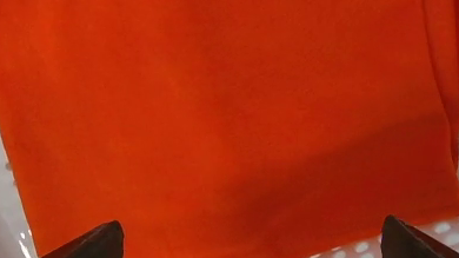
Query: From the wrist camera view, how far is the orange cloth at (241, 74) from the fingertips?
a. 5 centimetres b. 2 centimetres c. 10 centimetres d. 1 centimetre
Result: c
